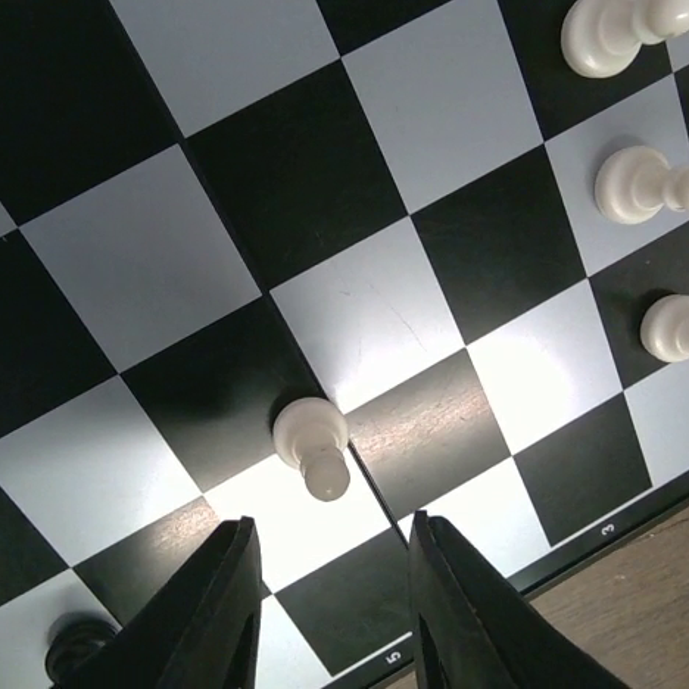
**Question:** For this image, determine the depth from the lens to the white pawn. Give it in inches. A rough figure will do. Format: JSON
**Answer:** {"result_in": 5}

